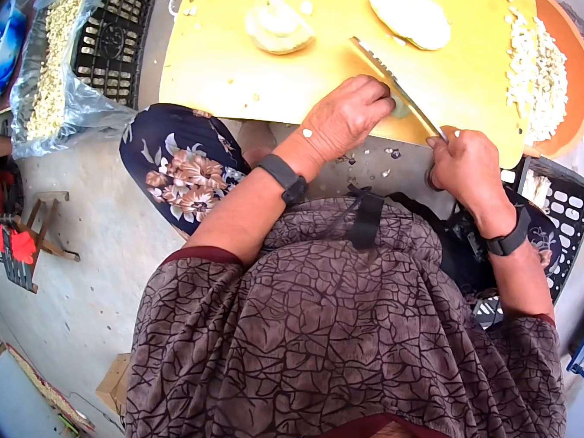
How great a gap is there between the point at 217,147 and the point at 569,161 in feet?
3.823

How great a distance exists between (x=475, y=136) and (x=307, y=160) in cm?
19.3

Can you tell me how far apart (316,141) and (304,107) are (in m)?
0.065

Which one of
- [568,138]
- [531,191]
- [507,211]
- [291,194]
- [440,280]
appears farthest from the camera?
[531,191]

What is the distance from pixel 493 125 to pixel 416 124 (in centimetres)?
14.6

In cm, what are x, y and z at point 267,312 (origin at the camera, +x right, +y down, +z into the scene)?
(-2.2, 7.4, 20.6)

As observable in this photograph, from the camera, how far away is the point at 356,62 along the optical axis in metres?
0.312

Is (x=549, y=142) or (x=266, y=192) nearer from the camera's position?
(x=266, y=192)

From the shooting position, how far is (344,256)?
0.826 ft

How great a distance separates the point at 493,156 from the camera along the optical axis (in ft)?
0.735

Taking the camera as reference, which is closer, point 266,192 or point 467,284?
point 266,192

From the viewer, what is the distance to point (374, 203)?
0.376 m

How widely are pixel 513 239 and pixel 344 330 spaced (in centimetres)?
20.2

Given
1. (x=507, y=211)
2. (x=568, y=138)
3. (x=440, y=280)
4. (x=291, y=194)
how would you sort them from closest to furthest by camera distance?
1. (x=507, y=211)
2. (x=440, y=280)
3. (x=291, y=194)
4. (x=568, y=138)

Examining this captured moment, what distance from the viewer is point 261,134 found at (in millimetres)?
615

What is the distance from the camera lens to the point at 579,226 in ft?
1.396

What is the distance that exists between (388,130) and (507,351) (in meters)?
0.330

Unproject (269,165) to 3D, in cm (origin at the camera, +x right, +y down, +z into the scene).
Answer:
(-2.8, -6.2, 30.8)

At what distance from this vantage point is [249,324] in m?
0.191

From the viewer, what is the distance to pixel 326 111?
11.66 inches

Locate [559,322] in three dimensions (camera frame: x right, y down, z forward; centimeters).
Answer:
(146.1, 61.2, 83.4)

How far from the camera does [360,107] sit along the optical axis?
0.273 meters

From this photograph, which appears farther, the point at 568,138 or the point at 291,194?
the point at 568,138
